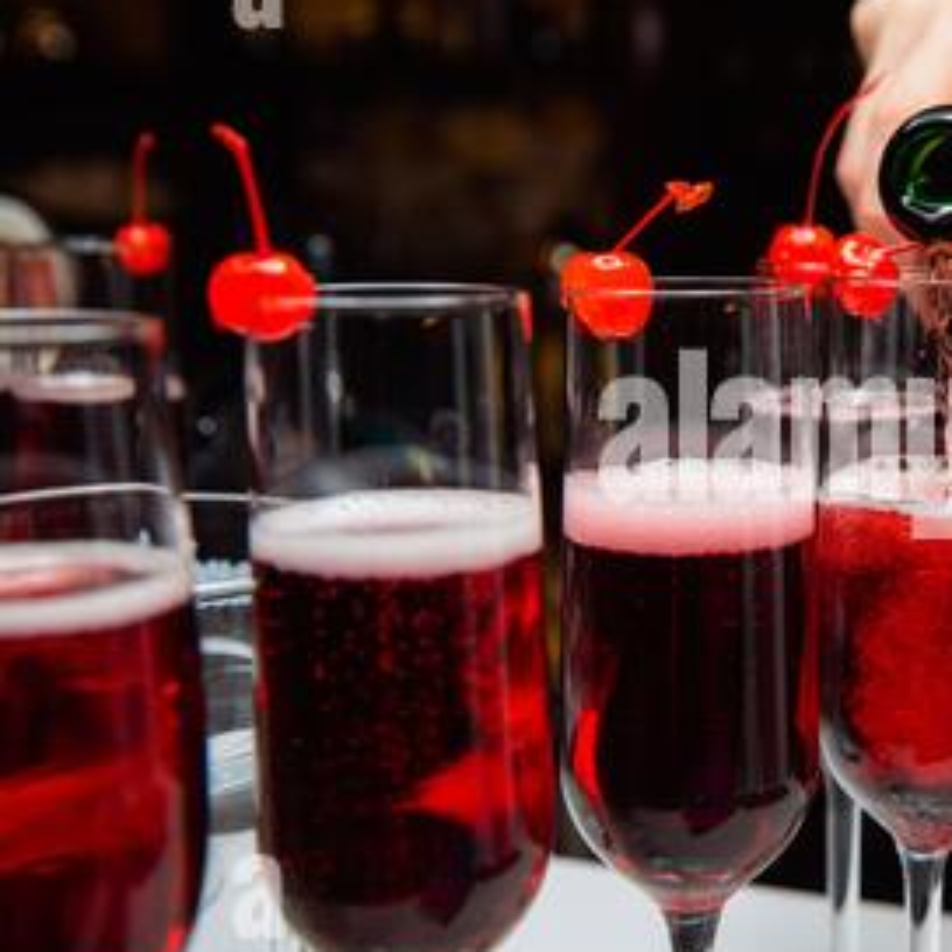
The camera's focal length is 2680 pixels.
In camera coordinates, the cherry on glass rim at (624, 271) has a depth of 54 centimetres.
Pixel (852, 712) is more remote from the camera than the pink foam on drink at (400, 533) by 8 centimetres.
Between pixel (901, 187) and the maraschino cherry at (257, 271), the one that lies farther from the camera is pixel (901, 187).
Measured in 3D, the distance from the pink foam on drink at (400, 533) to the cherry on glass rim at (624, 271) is 7 centimetres.
